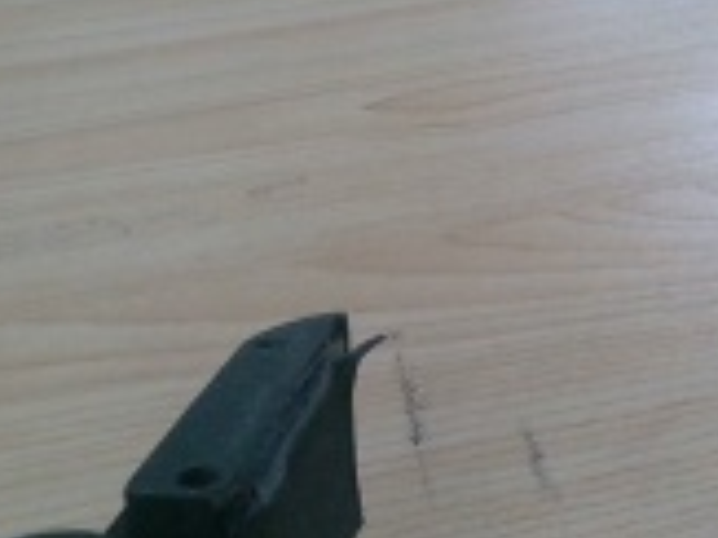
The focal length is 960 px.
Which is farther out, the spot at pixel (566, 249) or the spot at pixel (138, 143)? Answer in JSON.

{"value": "spot at pixel (138, 143)"}

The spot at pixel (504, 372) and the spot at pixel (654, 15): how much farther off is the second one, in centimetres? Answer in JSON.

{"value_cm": 9.0}

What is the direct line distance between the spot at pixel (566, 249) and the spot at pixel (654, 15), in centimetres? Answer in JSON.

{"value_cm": 10.7}

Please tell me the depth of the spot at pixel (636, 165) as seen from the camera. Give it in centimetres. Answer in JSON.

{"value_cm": 23.4}

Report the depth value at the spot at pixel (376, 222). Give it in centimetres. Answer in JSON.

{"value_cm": 22.8}

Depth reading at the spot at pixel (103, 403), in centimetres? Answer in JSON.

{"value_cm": 19.9}

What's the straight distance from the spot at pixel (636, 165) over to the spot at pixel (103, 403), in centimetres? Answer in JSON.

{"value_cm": 13.5}

